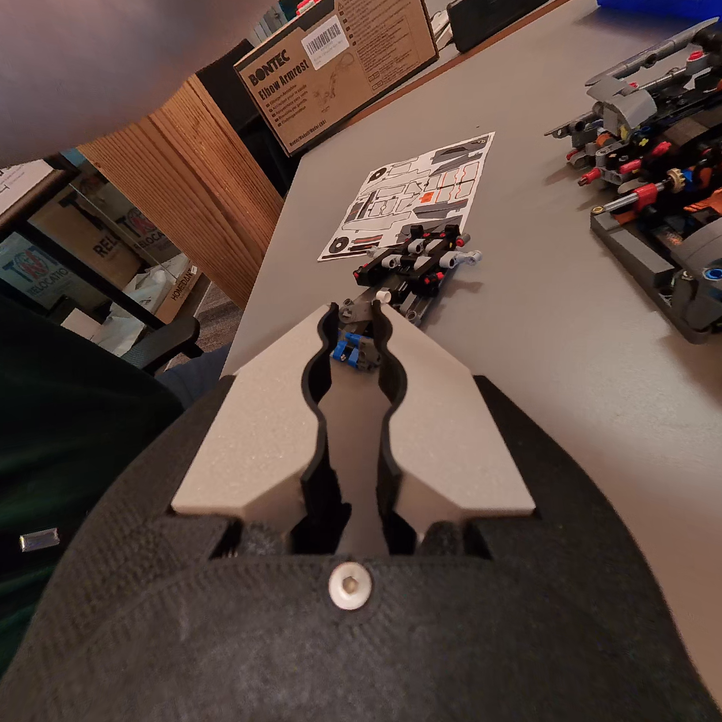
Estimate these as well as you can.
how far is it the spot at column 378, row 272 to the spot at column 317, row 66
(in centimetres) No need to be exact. Close to 46 cm.
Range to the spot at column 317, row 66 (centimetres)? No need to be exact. The camera is 51 cm from the spot at column 317, row 66.
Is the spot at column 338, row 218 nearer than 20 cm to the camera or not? No.
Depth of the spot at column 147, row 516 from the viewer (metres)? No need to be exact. Its depth is about 0.06 m.
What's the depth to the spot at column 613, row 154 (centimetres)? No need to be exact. Maybe 21 cm.
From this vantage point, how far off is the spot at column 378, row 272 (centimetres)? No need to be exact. That's 27 cm.
